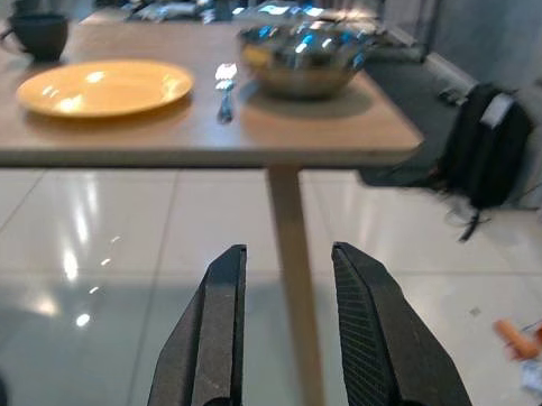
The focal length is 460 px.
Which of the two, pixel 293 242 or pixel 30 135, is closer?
pixel 30 135

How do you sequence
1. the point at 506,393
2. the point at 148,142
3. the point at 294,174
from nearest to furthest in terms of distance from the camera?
the point at 148,142, the point at 294,174, the point at 506,393

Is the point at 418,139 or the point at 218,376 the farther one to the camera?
the point at 418,139

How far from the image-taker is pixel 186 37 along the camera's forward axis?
85.3cm

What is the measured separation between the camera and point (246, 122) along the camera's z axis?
1.637 ft

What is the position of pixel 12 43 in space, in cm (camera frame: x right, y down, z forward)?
(-45.8, -28.5, 77.9)

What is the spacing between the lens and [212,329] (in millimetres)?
75

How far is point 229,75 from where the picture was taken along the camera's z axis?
0.62 m

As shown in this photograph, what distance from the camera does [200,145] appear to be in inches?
17.69

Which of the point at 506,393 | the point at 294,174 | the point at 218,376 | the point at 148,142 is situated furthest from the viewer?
the point at 506,393

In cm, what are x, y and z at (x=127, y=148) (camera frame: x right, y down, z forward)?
(-14.0, -5.3, 43.8)

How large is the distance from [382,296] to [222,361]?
3.2 centimetres

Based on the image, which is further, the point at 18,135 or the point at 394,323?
the point at 18,135

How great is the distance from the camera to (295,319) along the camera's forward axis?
2.269ft

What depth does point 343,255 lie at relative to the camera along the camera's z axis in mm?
101

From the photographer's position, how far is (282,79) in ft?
1.75

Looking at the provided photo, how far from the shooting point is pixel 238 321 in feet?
0.26

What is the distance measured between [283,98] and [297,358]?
1.360 feet

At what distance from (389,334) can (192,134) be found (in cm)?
41.7

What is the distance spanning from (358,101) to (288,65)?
9.7 centimetres

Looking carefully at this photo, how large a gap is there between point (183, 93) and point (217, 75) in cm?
11.9

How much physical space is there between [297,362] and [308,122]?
41.6 cm

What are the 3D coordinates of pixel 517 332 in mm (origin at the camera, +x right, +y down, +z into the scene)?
(601, 316, 1151)
